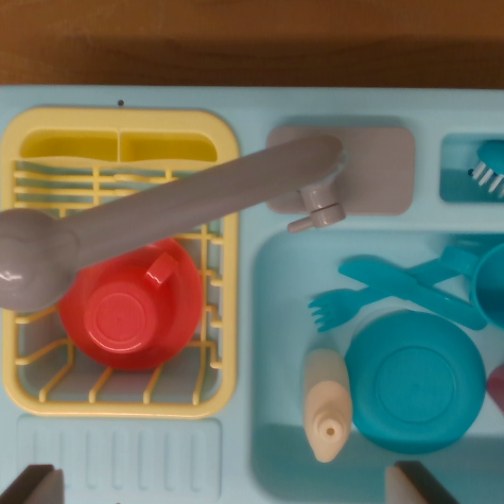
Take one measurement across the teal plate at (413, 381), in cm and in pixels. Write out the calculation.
Real size ≈ 9.8 cm
Edge pixels: (408, 311), (426, 452)
Apparent size = √((426 - 408)² + (452 - 311)²) = 142 px
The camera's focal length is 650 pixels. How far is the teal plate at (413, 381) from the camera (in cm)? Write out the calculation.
Depth = focal length · real size / apparent size = 650 · 9.8 / 142 = 44.9 cm
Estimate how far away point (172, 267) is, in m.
0.417
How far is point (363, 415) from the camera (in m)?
0.449
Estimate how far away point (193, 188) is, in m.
0.214
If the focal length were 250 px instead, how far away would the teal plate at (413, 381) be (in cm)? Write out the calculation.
Depth = focal length · real size / apparent size = 250 · 9.8 / 142 = 17.3 cm
